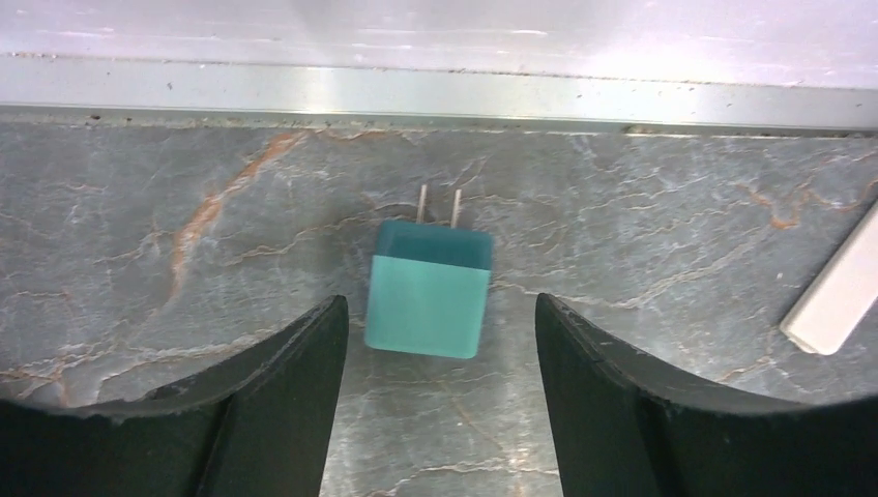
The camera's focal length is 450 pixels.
Suppose a robot labels objects in order along a horizontal pass, and the white power strip gets an earlier label than the teal plug. Did it start at the left or right?
right
Counting sideways only, which of the white power strip or the teal plug sits farther from the left side of the frame?
the white power strip
